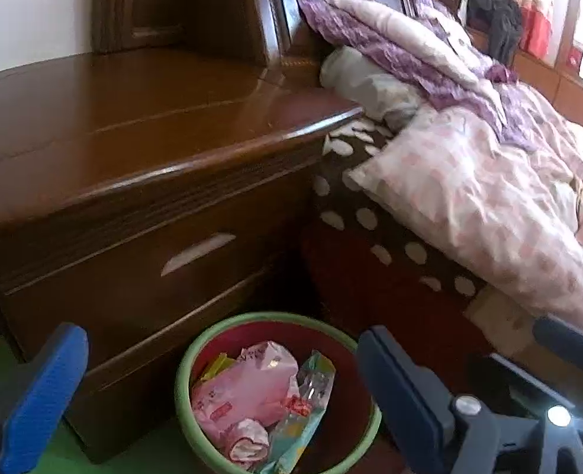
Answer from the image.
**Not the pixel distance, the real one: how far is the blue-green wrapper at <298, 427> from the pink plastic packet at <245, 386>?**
87 mm

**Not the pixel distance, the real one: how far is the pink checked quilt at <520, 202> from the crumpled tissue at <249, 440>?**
418 mm

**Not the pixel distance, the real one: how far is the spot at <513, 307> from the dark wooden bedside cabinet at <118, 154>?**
458 mm

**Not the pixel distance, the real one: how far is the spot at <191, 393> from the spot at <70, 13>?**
569 mm

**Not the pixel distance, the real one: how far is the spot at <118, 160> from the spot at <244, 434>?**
328 mm

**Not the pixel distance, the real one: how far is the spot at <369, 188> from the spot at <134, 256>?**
254 mm

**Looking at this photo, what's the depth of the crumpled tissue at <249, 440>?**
369 mm

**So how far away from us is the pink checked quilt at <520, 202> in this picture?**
370 mm

